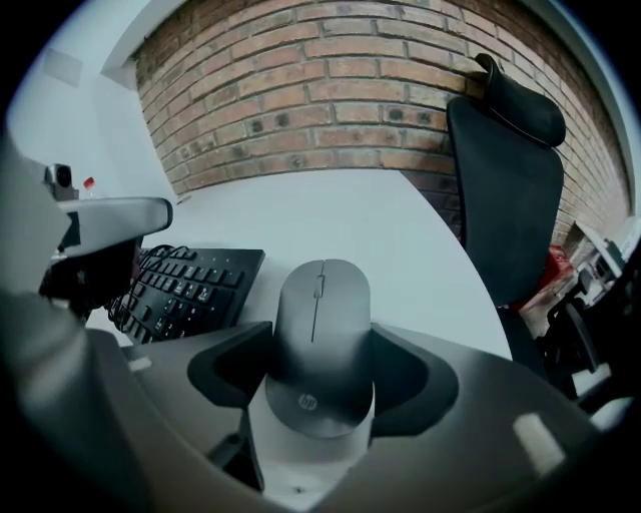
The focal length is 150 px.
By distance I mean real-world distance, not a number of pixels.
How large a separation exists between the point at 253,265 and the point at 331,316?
0.295 ft

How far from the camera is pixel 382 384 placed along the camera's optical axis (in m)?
0.062

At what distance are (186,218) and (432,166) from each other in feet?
2.216

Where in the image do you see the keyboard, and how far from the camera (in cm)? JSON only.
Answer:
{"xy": [191, 286], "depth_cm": 11.4}

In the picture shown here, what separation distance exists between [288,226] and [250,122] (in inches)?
14.68

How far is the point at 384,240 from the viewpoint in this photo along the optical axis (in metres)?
0.177

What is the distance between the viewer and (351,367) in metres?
0.069

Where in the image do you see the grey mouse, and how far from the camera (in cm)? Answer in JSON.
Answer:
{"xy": [318, 322], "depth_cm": 7.5}

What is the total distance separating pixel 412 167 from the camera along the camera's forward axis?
358 millimetres

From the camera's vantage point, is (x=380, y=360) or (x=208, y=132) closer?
(x=380, y=360)

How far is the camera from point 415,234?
179mm

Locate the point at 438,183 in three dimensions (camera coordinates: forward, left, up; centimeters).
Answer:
(36.9, -35.8, 21.0)

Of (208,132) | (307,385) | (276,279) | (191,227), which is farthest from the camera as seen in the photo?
(208,132)

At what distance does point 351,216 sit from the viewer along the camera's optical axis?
220 millimetres

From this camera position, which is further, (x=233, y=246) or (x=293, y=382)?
(x=233, y=246)

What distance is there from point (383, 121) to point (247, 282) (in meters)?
0.449

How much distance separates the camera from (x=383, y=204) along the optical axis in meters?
0.237

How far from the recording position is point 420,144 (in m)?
0.309

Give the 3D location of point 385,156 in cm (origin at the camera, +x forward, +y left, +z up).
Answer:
(35.4, -17.6, 26.2)
